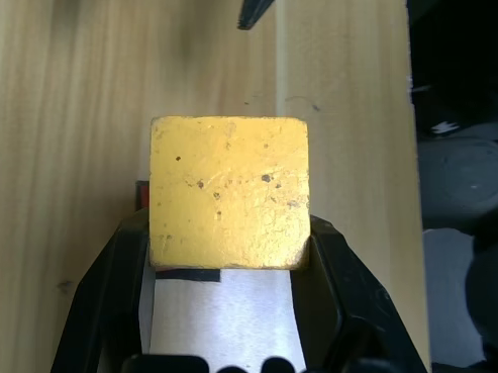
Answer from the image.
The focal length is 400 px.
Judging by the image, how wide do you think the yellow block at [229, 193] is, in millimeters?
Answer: 42
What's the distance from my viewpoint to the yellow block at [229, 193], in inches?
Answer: 4.1
